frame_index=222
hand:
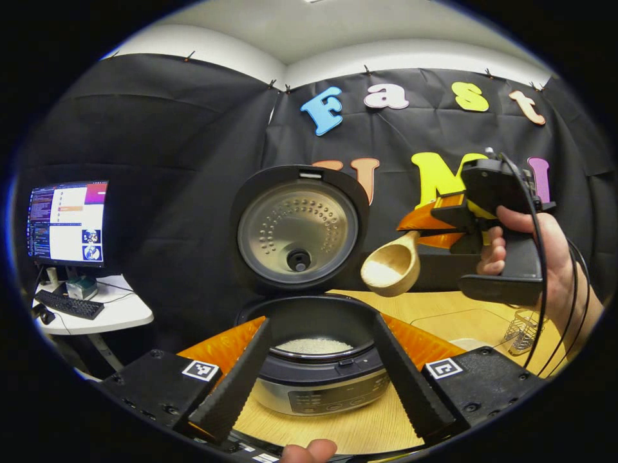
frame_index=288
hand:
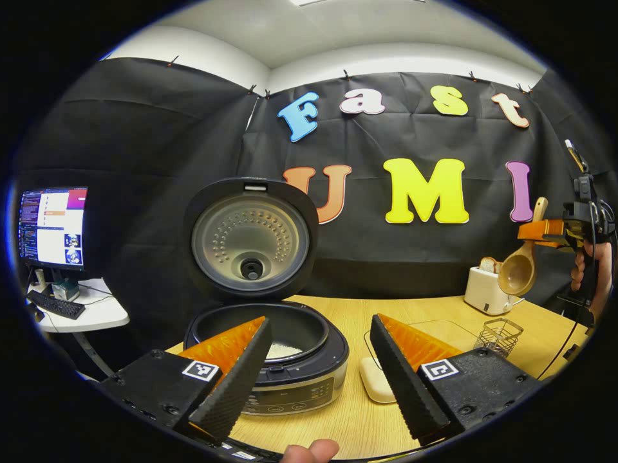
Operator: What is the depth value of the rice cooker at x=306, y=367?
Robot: 159 mm
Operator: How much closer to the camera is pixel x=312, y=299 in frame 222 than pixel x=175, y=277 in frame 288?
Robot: 391 mm
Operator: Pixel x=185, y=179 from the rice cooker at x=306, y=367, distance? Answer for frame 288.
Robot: 908 mm
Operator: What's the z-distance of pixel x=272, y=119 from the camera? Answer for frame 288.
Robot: 937 mm
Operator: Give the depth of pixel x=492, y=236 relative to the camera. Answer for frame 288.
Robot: 520 mm
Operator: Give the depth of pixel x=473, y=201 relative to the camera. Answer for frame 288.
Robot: 553 mm
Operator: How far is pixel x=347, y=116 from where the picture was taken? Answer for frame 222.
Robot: 790 mm
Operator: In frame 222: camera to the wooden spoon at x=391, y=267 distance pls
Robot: 256 mm
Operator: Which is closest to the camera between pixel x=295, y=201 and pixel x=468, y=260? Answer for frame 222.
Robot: pixel x=295, y=201
